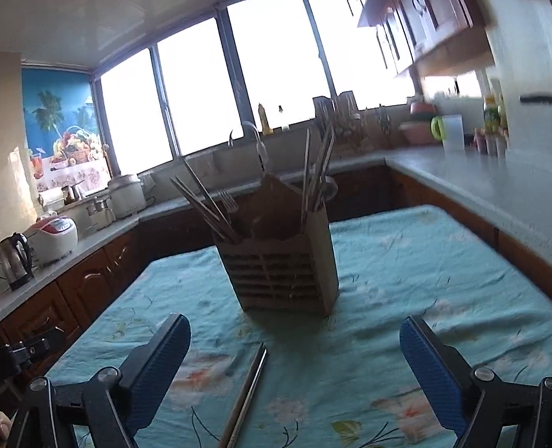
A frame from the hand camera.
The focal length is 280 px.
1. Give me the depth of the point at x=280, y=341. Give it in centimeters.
32.1 cm.
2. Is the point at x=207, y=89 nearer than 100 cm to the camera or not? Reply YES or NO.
NO.
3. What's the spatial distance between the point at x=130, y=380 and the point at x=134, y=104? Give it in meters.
2.567 m.
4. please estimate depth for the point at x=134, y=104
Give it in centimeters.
205.3 cm.
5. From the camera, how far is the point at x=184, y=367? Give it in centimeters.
30.8 cm.
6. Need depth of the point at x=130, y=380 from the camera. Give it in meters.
0.064 m.
